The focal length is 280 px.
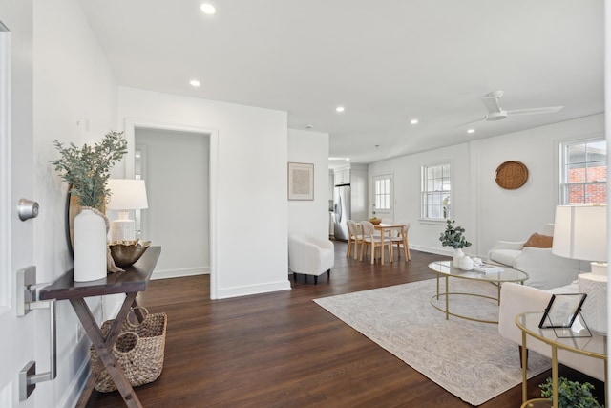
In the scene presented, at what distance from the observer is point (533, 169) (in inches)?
204

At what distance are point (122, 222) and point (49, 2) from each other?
4.74 ft

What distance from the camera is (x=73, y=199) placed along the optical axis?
70.0 inches

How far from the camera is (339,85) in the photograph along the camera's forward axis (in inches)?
131

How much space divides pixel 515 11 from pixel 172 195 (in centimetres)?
485

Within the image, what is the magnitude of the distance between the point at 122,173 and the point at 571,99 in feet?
18.7

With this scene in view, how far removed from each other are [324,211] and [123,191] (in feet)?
11.3

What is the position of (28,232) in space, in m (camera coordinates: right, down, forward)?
(-0.73, 0.08, 0.75)

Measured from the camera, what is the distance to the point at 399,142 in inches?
251

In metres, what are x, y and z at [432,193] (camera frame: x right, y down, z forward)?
(3.23, -0.27, 7.18)

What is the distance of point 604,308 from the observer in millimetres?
1436

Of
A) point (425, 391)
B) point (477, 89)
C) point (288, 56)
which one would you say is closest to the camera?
point (425, 391)

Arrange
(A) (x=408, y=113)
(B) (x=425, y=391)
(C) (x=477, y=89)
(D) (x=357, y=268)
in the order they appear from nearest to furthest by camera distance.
(B) (x=425, y=391), (C) (x=477, y=89), (A) (x=408, y=113), (D) (x=357, y=268)

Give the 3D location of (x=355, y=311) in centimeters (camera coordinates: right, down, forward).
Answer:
(57, 123, 325)

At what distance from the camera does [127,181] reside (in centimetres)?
241

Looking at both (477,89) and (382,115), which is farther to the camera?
(382,115)

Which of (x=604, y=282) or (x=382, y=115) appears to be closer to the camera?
(x=604, y=282)

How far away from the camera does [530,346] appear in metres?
1.94

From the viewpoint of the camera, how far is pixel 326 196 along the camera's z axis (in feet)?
17.2

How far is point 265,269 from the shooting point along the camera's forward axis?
4008mm

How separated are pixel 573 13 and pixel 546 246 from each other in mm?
3165

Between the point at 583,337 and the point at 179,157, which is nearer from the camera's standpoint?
the point at 583,337

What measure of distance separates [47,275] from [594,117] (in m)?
6.69
